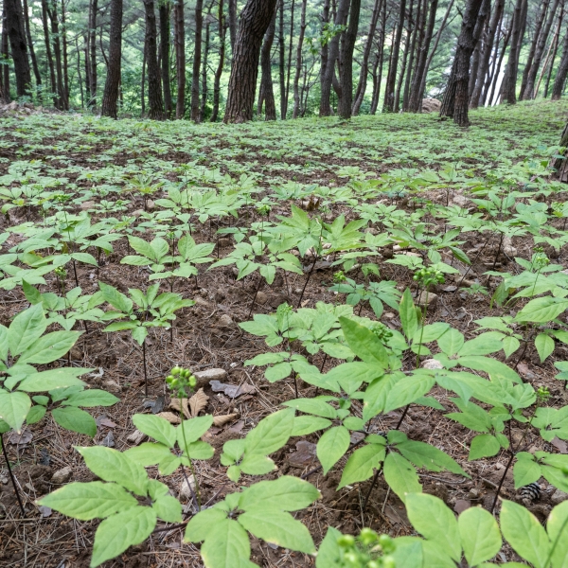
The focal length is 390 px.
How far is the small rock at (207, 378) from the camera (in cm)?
192.2
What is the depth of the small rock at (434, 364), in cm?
210.2
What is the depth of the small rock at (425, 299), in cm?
256.8
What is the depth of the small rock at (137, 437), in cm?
161.8
